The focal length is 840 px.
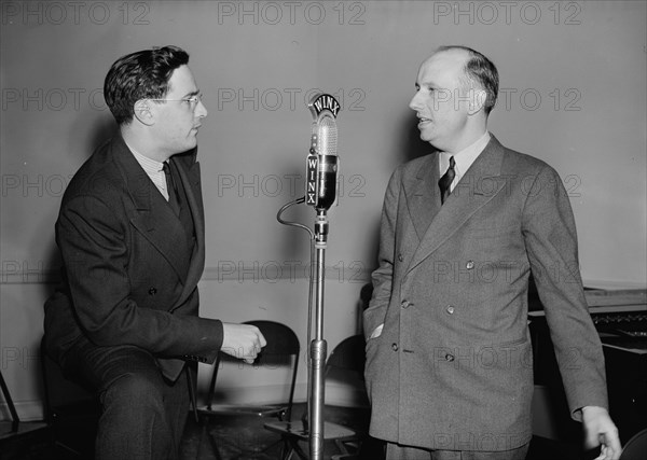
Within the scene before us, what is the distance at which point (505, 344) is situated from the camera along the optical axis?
2.65m

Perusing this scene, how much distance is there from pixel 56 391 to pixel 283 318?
62.7 inches

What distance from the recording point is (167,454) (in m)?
2.84

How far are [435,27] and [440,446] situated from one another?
11.7 ft

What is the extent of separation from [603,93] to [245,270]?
2.63 m

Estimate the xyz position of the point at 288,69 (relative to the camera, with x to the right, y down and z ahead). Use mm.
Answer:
(-244, -1118, 5867)

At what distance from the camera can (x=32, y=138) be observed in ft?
17.5

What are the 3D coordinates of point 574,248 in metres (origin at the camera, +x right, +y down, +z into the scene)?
(0.78, 0.06, 2.62)

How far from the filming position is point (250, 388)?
605cm

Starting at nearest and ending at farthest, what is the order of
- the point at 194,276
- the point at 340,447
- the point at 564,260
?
the point at 564,260 → the point at 194,276 → the point at 340,447

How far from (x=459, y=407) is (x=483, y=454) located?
159 millimetres

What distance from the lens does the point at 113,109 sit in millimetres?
3111

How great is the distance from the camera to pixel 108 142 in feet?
10.3

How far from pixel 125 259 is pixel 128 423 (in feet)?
1.87

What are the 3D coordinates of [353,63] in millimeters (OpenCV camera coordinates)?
(205, -1153, 5816)

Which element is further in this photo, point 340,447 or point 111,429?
point 340,447

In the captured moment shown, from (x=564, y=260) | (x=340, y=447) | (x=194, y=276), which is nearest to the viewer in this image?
(x=564, y=260)

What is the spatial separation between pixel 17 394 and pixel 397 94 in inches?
125

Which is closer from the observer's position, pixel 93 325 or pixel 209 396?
pixel 93 325

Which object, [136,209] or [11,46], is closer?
[136,209]

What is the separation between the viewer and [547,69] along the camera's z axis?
539 cm

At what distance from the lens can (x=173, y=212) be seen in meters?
3.07

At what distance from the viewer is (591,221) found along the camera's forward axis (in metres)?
5.36
